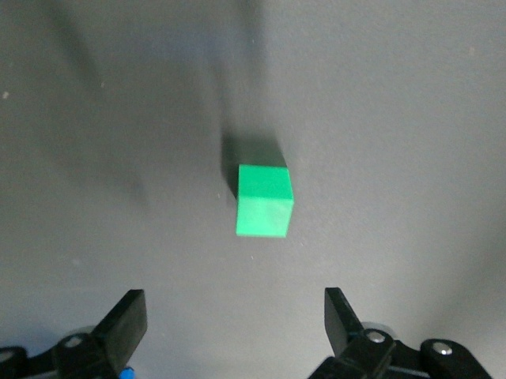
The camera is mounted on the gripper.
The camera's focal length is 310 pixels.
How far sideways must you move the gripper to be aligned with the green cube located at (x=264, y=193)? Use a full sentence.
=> I need to move sideways to line up with the green cube located at (x=264, y=193), and the move is 16mm to the right.
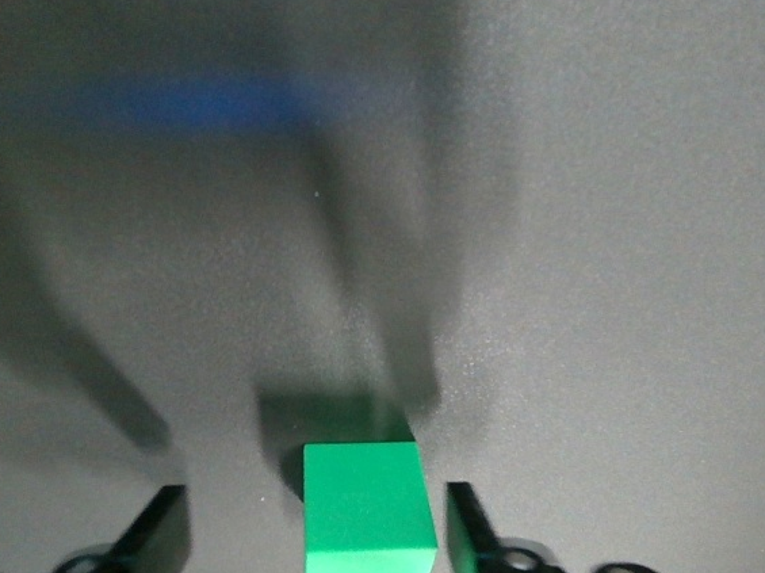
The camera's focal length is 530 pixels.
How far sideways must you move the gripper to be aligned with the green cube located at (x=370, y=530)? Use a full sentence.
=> I need to move sideways to line up with the green cube located at (x=370, y=530), and the move is 15mm to the right.
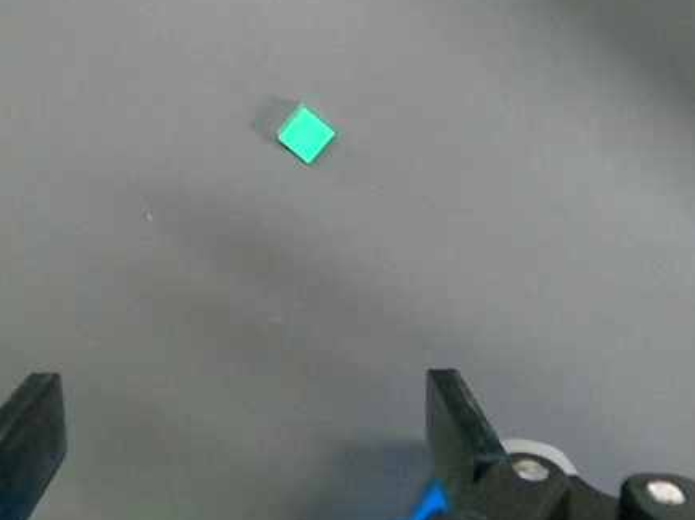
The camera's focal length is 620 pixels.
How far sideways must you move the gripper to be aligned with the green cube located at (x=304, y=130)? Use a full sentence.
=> I need to move sideways to line up with the green cube located at (x=304, y=130), and the move is 25mm to the right.
